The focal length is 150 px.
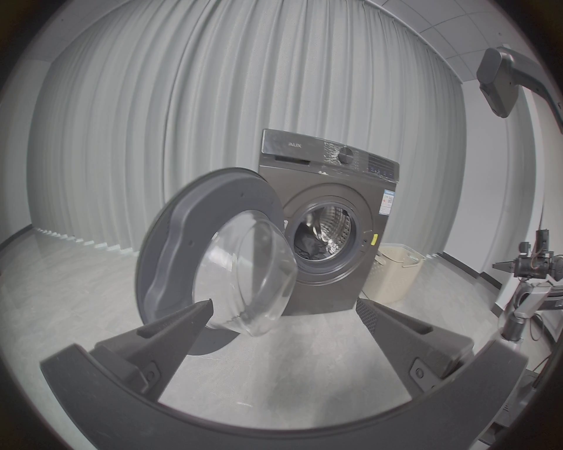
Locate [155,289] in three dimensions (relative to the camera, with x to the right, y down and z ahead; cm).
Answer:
(-17.2, 8.9, 16.4)

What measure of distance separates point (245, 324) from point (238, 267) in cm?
11.2

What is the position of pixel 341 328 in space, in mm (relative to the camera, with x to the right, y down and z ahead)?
(320, 549, 677)

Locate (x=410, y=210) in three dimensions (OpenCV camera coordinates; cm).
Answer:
(133.1, -14.4, 127.2)

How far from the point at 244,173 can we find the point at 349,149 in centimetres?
41.2

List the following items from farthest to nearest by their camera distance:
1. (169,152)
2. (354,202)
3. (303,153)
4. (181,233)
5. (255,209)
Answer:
(169,152) > (354,202) > (303,153) > (255,209) > (181,233)

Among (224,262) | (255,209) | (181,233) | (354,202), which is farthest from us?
(354,202)

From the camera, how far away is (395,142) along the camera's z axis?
1.012 metres

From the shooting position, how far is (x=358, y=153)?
500 mm

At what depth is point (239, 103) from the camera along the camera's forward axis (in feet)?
2.685

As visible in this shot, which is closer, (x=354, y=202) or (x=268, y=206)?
(x=268, y=206)

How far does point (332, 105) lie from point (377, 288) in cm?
126.9

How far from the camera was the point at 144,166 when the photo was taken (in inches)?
31.21

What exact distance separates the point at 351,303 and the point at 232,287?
2.592 ft

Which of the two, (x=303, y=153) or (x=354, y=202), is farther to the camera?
(x=354, y=202)

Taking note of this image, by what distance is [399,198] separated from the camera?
1.212m

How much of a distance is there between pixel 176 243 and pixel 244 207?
0.143 m

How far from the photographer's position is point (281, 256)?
0.368m

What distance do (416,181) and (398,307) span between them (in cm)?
119.5

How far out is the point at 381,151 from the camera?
3.385 ft

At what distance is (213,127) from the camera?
849 mm

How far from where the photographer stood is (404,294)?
0.851 metres

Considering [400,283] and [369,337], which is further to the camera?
[400,283]
